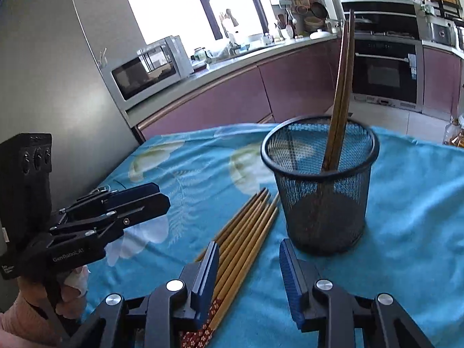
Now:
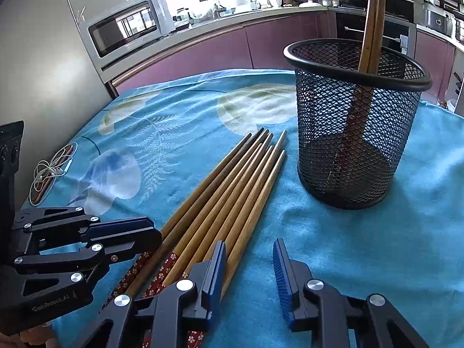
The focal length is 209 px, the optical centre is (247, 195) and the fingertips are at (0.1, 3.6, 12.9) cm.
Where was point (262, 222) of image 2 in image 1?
[255, 265]
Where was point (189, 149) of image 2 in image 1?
[206, 204]
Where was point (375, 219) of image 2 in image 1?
[345, 263]
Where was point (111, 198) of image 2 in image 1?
[145, 242]
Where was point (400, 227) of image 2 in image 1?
[365, 270]
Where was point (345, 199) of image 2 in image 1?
[319, 248]
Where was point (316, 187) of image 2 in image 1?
[296, 239]
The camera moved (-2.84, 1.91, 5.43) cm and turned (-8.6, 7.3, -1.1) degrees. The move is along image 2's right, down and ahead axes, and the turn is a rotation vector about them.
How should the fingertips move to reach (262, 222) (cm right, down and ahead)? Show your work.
In image 1: (255, 265)
Lens distortion: small
With the camera's turn undone = (255, 265) rotated by (8.6, -7.3, 1.1) degrees = (227, 232)
Parallax in x = 227 - 262 = -35 px
Pixels from centre = 227 - 247 = -20 px
Depth = (focal length × move right - pixels from centre × move ahead) / parallax = (209 × (-2.84) - (-20) × 5.43) / (-35) = (-593.56 - (-108.6)) / (-35) = -484.96 / (-35) = 13.9 cm
Right of the camera = (x - centre x) × depth / focal length = (262 - 247) × 13.9 / 209 = 1.0 cm
Down from the camera = (y - centre y) × depth / focal length = (222 - 195) × 13.9 / 209 = 1.8 cm
Offset = (right, down, depth) - fingertips = (1.0, 1.8, 13.9) - (0.1, 3.6, 12.9) = (0.9, -1.8, 1.0) cm
Is that point where the fingertips would close? maybe
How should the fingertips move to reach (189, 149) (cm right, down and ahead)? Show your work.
In image 1: (206, 204)
Lens distortion: too large to triangulate
Depth by eye ≈ 21.3 cm
Right of the camera ≈ -6.3 cm
Down from the camera ≈ -5.0 cm
Offset = (right, down, depth) - fingertips = (-6.3, -5.0, 21.3) - (0.1, 3.6, 12.9) = (-6.4, -8.6, 8.4) cm
Is that point where the fingertips would close? no
